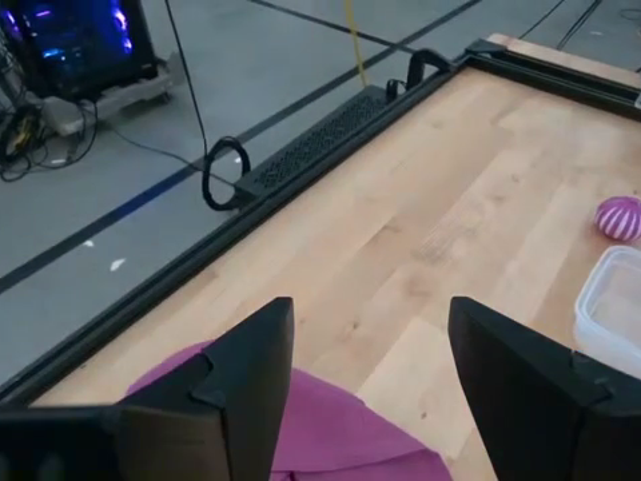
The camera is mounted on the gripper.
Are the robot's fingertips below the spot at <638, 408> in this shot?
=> no
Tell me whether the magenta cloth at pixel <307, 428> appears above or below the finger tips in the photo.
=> below
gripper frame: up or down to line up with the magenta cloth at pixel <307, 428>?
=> down
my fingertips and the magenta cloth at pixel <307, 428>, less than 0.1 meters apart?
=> no
